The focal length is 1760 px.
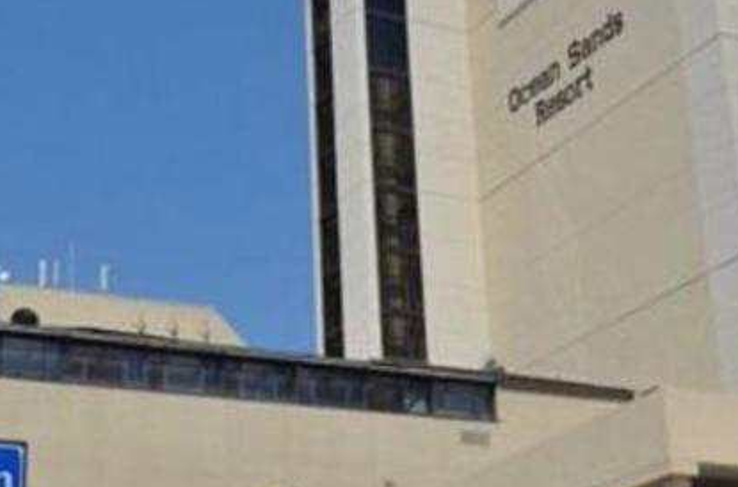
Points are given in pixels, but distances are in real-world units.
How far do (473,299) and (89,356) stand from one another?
950 inches

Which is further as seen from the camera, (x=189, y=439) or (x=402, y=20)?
(x=402, y=20)

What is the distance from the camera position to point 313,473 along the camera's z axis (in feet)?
168

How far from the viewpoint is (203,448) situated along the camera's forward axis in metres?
50.4

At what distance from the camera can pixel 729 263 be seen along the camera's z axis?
5688cm

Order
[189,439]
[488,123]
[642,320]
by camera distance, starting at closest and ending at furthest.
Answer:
[189,439]
[642,320]
[488,123]

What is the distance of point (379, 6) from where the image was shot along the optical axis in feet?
249

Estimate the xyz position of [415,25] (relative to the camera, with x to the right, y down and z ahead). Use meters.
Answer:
(1.98, -9.27, 75.05)

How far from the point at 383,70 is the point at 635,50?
14519 millimetres

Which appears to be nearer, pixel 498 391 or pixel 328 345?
pixel 498 391

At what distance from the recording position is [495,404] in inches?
2183

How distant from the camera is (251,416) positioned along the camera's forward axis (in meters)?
51.6

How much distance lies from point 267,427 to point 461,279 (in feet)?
69.3

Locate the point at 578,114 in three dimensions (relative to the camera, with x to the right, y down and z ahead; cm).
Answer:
(793, -488, 6623)

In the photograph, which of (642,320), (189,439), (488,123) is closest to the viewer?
(189,439)

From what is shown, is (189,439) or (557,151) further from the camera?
(557,151)

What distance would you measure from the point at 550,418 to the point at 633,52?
48.5ft

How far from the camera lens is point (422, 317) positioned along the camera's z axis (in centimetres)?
7045

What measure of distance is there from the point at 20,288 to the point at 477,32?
75.1 feet

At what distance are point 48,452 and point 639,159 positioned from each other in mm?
24450

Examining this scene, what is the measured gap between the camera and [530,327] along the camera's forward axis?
68.0 m

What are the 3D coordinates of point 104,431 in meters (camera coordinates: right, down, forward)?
(-7.39, 5.25, 49.49)

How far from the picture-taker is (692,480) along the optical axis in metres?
41.4
